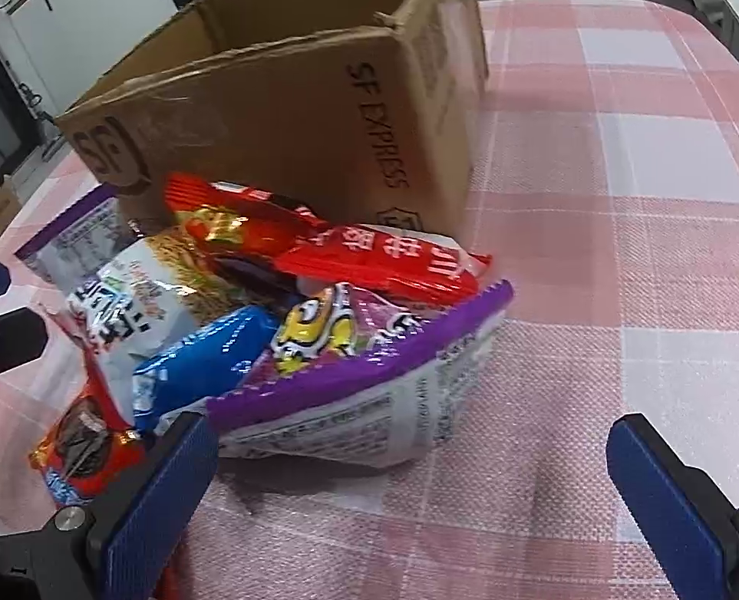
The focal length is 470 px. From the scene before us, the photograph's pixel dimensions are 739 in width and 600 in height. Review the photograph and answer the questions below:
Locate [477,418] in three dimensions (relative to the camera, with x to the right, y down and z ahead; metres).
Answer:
(0.039, 0.044, 0.167)

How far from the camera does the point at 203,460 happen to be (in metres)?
0.106

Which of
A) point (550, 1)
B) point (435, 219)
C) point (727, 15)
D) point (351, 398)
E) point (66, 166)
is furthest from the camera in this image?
point (727, 15)

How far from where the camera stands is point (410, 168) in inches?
6.90

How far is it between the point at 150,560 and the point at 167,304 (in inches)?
5.33

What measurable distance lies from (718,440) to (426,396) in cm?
11.1

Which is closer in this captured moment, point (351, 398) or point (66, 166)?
point (351, 398)

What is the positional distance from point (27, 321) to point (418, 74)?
15.7 cm

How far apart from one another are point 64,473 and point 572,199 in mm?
274

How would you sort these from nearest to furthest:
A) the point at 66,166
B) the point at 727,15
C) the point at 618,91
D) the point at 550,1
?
the point at 618,91, the point at 550,1, the point at 66,166, the point at 727,15

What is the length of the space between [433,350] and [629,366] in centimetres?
9.0

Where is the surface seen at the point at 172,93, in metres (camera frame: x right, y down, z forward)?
(-0.087, -0.088, 0.178)

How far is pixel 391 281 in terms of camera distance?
150 mm

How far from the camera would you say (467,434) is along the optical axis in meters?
0.164

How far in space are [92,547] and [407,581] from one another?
109 mm

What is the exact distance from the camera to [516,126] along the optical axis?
0.893 ft

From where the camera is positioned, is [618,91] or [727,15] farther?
[727,15]

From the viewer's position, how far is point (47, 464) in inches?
6.54

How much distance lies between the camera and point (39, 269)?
0.692 feet

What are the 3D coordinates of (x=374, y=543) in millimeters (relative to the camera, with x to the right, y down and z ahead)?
(0, 84, 148)

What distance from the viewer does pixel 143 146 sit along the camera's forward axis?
0.695ft

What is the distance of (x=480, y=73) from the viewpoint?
274 millimetres

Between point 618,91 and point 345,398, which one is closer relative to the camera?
point 345,398
